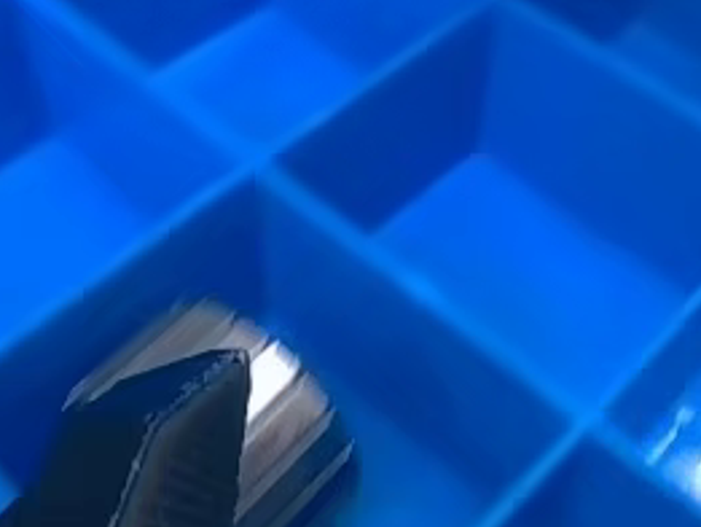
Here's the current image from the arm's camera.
Question: What depth does the camera see the surface at column 487, row 65 at? (in metres) Answer in JSON.
Answer: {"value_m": 0.176}

Question: So which is further, the surface at column 291, row 1 or the surface at column 296, row 439? Answer in JSON.
Answer: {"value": "surface at column 291, row 1"}

Question: Depth estimate for the surface at column 401, row 200, please. (in metres) Answer in JSON.
Answer: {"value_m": 0.182}

